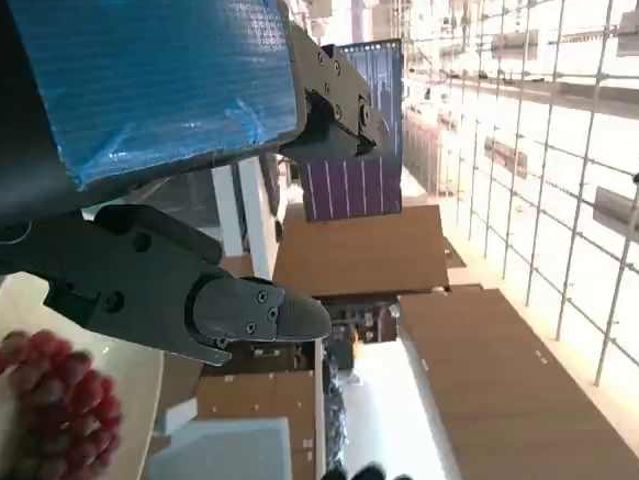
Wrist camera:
Need to know if point (x=326, y=255) is further from the camera than the grapes @ (x=65, y=401). True or false? true
Would you say point (x=336, y=406) or point (x=185, y=432) is farther from the camera? point (x=336, y=406)
Am I right that point (x=350, y=31) is closer to the camera than point (x=358, y=171), or not? True or false? false
Of the two, point (x=251, y=443) and point (x=313, y=464), which one is farther back? point (x=313, y=464)
